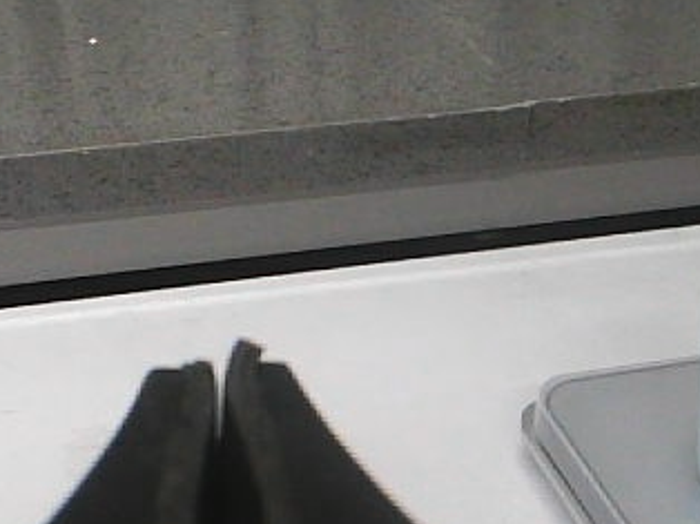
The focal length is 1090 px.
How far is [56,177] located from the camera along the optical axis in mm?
561

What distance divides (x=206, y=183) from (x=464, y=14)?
0.818ft

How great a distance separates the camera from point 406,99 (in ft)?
2.022

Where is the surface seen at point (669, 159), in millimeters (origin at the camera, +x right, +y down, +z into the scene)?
(188, -62, 677)

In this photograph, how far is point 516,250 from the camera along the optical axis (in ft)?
2.195

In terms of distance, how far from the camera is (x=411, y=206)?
2.110 feet

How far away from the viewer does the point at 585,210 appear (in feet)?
2.241

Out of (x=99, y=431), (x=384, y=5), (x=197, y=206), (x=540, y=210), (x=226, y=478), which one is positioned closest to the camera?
(x=226, y=478)

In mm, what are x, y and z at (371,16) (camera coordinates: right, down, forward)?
(15, -165, 733)

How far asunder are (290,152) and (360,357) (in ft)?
0.379

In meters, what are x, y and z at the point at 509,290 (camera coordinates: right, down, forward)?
(0.088, 0.016, 0.634)

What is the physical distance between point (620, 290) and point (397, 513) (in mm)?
570

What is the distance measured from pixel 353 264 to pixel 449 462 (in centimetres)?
17.3

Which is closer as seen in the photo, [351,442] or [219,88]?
[351,442]

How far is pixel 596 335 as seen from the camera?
60.1 cm

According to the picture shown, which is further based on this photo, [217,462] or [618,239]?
[618,239]

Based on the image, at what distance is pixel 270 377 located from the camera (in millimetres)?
115

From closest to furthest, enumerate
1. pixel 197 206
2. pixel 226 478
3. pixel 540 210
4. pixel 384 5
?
pixel 226 478, pixel 197 206, pixel 540 210, pixel 384 5

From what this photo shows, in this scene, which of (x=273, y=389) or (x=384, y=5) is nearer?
(x=273, y=389)

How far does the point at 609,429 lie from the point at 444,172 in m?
0.199

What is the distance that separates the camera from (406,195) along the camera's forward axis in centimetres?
63.8

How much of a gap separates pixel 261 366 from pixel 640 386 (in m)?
0.411

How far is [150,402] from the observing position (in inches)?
4.33
